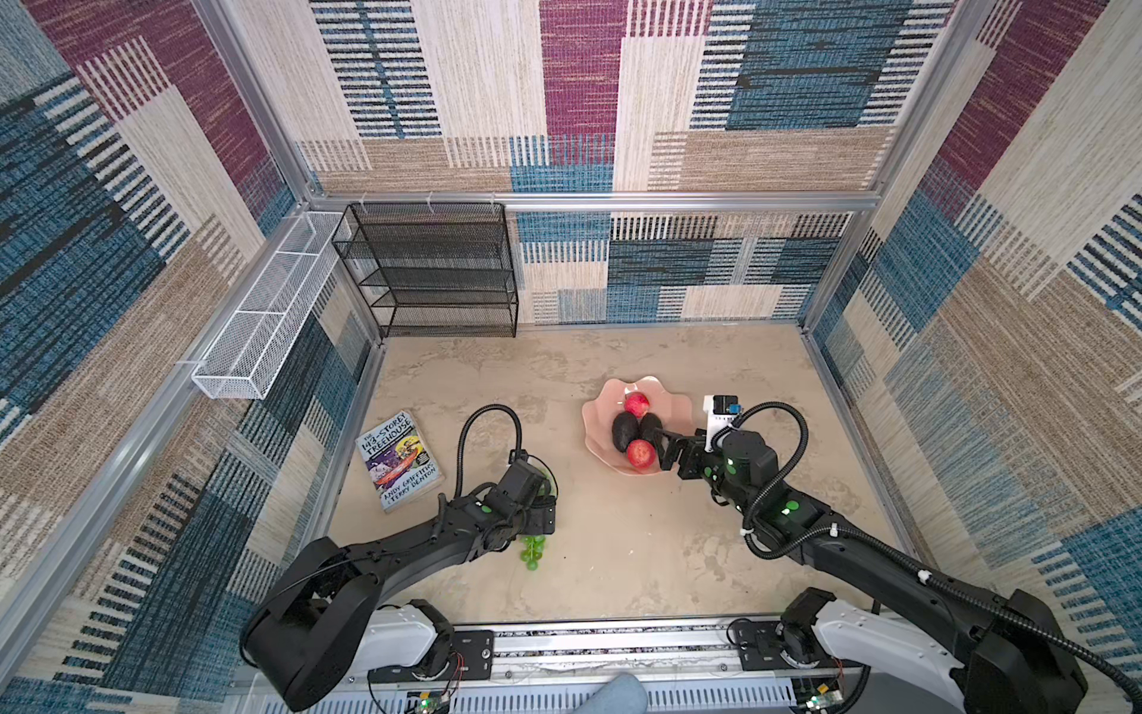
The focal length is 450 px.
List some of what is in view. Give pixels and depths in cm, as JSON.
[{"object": "white wire mesh basket", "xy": [244, 359], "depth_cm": 71.8}, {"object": "black wire shelf rack", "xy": [425, 270], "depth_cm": 112.9}]
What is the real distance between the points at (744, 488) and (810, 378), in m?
0.632
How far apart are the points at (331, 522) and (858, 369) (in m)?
1.215
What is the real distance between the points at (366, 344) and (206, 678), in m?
0.775
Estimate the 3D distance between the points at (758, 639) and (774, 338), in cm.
73.8
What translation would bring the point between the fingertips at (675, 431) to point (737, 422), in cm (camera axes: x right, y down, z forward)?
6.8, -3.2, -12.6
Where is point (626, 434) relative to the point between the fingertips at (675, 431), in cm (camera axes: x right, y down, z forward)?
-7.4, 2.4, 13.5
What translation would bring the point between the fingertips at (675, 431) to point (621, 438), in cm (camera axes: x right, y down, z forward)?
-8.3, 3.3, 14.1
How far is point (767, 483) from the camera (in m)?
0.599
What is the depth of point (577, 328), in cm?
127.2
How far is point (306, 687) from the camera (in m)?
0.410
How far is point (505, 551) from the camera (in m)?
0.764
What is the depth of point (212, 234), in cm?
71.6
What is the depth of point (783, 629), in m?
0.676
